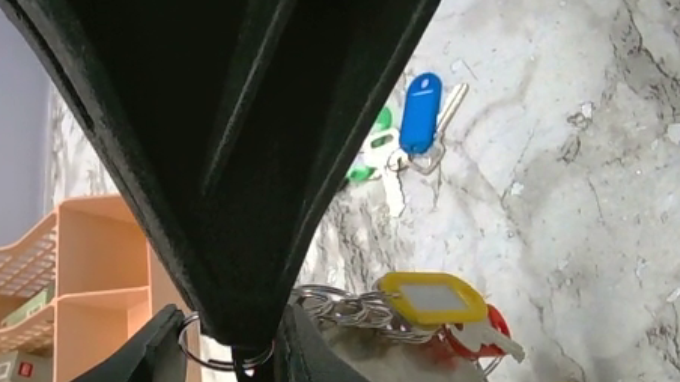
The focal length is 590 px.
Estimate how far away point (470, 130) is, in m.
0.312
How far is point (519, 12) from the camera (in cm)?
30.2
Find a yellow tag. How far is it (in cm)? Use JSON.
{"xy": [426, 298], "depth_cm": 16.7}
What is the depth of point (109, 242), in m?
0.504
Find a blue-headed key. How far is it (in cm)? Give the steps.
Location: (423, 101)
Edge pixels: (413, 153), (429, 72)
Apparent span = √((429 - 413)² + (153 - 72)²) = 83 px
Real span ≈ 4.8 cm
Distance = focal length · real span / apparent span = 590 · 4.8 / 83 = 34.1 cm
